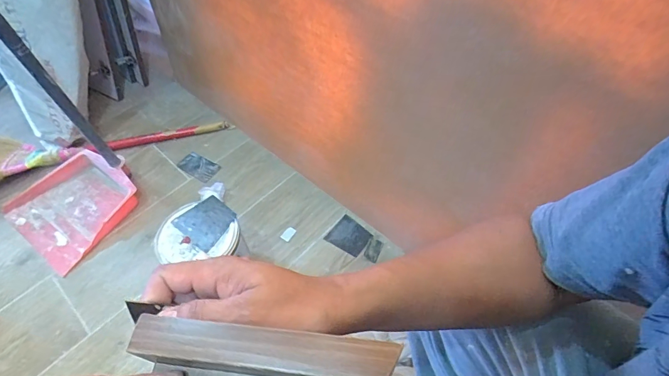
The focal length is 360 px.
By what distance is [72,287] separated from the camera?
85.8cm

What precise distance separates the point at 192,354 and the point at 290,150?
0.838 m

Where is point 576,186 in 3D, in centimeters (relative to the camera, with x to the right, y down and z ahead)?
(35.9, -0.2, 53.7)

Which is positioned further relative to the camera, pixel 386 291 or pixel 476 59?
pixel 476 59

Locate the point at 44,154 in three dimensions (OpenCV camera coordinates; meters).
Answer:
(-0.833, -0.097, 1.041)

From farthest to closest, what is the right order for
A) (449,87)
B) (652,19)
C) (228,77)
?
(228,77) > (449,87) > (652,19)

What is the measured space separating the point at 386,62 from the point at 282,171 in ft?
1.693

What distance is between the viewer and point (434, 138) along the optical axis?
25.33 inches

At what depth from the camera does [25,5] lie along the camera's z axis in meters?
0.838

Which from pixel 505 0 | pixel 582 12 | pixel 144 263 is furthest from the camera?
pixel 144 263

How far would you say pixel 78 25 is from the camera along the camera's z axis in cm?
93.6

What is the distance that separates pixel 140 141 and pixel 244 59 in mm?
426

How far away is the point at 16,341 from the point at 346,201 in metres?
0.807

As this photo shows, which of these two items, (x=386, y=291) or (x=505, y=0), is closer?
(x=386, y=291)

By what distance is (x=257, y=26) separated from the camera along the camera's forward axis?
797 millimetres

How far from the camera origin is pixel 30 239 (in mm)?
934

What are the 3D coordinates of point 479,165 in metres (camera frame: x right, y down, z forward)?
(0.254, -0.039, 0.635)

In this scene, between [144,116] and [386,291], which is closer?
[386,291]

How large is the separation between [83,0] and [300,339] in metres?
1.264

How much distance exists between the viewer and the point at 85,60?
1004 millimetres

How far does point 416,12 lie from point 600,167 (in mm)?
341

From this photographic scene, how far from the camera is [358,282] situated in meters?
0.273

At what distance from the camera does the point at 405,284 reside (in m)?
0.279
